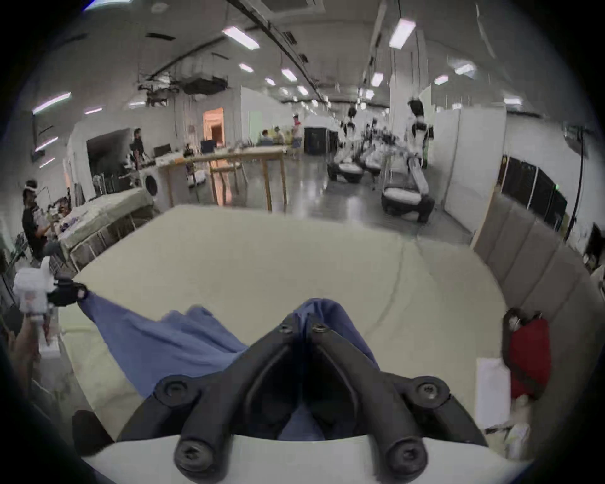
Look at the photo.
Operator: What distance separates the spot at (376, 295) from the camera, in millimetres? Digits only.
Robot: 489
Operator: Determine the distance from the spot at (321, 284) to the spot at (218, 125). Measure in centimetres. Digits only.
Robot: 789.5
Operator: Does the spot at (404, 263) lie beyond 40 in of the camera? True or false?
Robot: false
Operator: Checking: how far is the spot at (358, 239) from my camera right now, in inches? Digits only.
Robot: 29.9
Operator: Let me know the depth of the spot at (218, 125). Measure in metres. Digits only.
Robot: 5.713
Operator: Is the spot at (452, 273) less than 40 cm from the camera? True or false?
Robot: false
